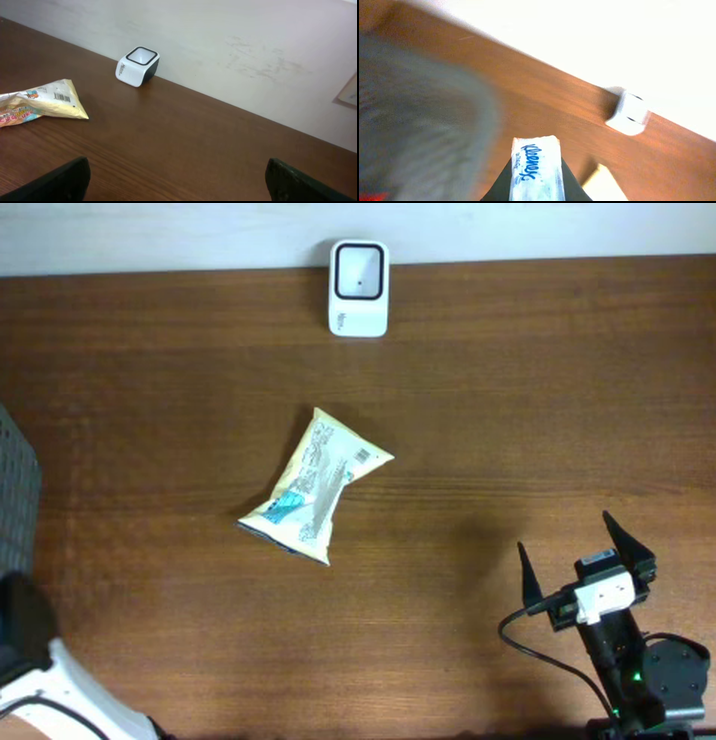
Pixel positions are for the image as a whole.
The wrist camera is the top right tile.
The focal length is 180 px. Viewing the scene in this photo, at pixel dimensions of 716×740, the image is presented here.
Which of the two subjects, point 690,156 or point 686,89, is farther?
point 690,156

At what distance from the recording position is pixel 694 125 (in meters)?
0.75

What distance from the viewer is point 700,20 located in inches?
15.16

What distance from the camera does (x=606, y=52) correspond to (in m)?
0.53

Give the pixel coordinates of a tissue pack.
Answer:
[536,162]

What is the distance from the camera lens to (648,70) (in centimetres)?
54.8

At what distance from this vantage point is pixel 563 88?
0.63m

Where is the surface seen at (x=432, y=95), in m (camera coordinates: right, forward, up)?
(-0.284, 0.482, 0.014)

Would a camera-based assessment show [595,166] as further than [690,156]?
No

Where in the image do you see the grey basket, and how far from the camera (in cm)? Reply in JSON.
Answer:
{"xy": [421, 112], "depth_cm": 45.8}

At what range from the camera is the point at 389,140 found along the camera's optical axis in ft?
1.37

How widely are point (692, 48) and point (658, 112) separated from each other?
1.157ft

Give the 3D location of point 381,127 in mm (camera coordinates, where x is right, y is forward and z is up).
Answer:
(-366, 420, -62)

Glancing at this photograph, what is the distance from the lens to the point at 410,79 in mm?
476

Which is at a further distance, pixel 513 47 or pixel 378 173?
pixel 513 47

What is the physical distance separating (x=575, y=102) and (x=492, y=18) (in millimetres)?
374

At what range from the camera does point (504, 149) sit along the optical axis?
500 millimetres

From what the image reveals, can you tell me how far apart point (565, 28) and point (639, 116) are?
383mm

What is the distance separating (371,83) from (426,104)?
133mm
